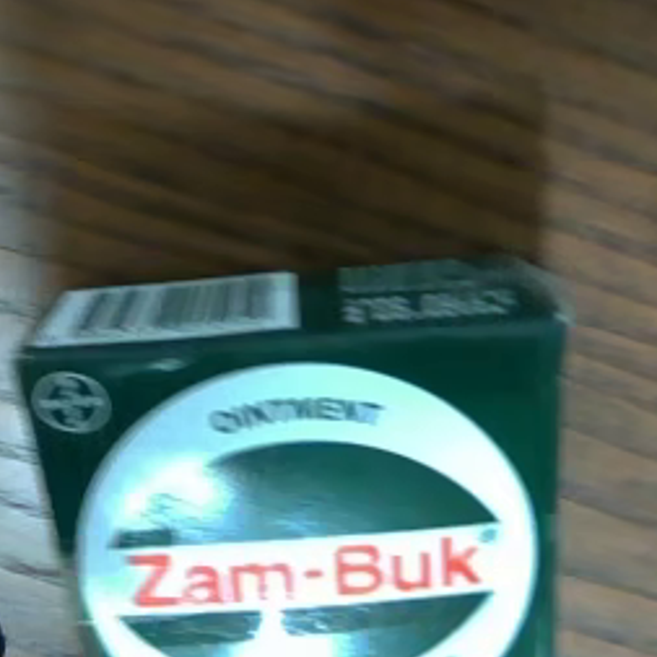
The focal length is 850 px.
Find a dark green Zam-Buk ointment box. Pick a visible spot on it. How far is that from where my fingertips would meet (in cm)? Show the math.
Where the fingertips would meet: pixel (324, 596), depth ≈ 9.5 cm
Dark green Zam-Buk ointment box: pixel (294, 424), depth ≈ 9.7 cm
Forward = object depth - fingertip depth = 9.7 - 9.5 = 0.2 cm
Right of the fingertips ≈ -0.3 cm
Down from the fingertips ≈ -1.9 cm
Total distance = √(forward² + right² + down²) = √(0.2² + (-0.3)² + (-1.9)²) = 1.9 cm
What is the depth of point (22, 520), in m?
0.131
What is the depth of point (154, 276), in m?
0.118
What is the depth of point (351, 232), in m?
0.118
